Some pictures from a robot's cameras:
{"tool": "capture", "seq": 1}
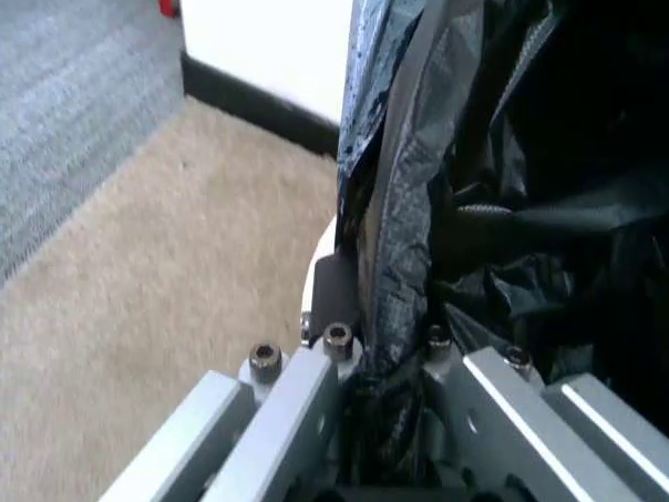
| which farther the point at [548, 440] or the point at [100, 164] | the point at [100, 164] |
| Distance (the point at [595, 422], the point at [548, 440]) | 1.4 centimeters |
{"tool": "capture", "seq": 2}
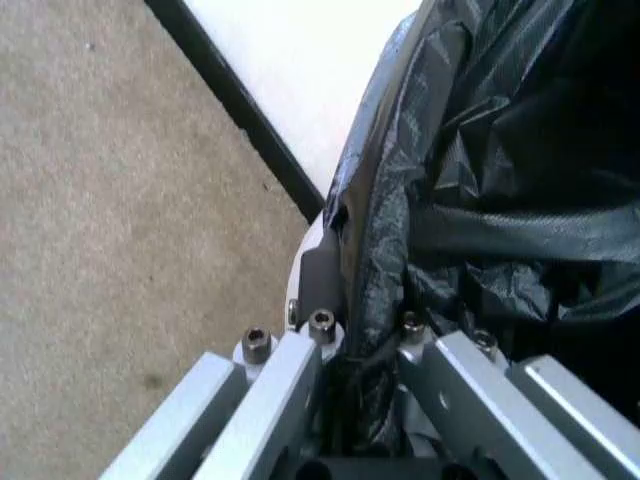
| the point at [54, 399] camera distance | 31.0 centimeters |
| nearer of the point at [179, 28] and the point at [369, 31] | the point at [369, 31] |
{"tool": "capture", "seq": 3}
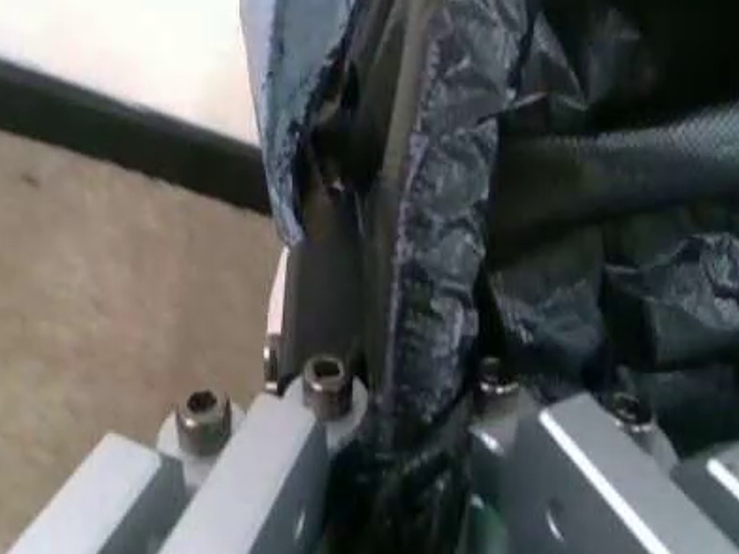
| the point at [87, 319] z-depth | 41.3 centimeters |
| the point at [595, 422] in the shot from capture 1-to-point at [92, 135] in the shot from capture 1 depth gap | 46.8 centimeters |
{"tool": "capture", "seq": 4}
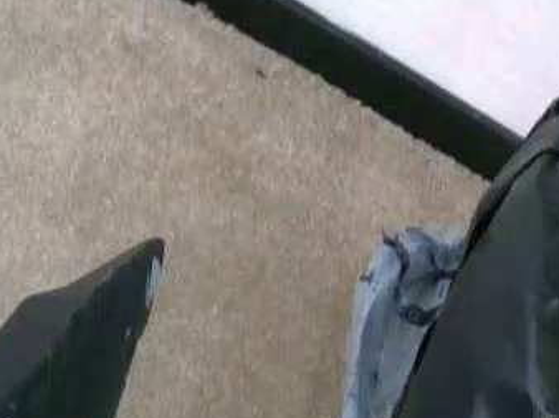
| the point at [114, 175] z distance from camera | 45.5 centimeters |
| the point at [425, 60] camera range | 51.1 centimeters |
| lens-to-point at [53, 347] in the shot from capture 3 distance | 39.4 centimeters |
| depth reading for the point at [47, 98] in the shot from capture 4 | 47.2 centimeters |
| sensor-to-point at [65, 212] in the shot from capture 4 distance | 43.1 centimeters |
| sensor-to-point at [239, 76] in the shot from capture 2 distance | 51.4 centimeters |
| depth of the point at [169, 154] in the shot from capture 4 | 47.6 centimeters |
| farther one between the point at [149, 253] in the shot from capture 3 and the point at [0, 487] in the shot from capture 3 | the point at [149, 253] in the shot from capture 3 |
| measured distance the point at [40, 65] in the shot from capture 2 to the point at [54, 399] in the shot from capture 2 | 29.8 centimeters |
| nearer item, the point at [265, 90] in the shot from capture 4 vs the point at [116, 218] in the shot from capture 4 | the point at [116, 218] in the shot from capture 4 |
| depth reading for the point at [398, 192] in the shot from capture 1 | 9.2 centimeters |
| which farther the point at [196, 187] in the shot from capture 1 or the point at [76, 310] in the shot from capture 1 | the point at [196, 187] in the shot from capture 1 |
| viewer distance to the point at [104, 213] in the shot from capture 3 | 45.3 centimeters |
